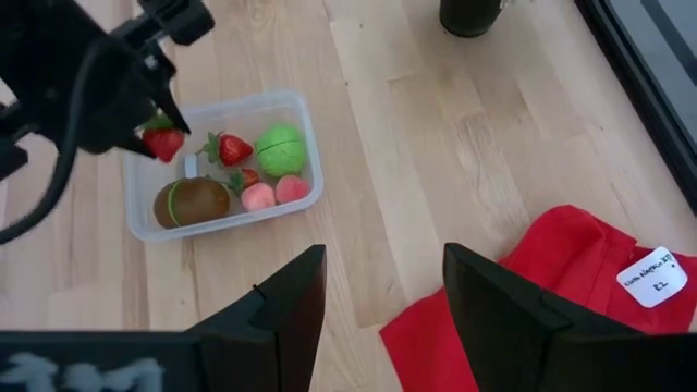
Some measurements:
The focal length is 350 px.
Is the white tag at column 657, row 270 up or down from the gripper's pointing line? down
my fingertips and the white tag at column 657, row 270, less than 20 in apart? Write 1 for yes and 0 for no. 1
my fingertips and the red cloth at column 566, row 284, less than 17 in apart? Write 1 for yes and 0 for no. 1
